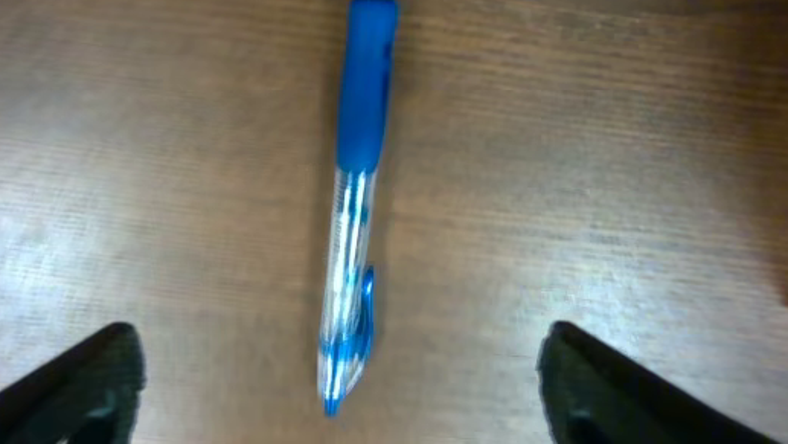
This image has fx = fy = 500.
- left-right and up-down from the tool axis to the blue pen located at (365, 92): right 0.2 in, up 1.5 in
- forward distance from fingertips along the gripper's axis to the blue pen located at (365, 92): 1.7 in
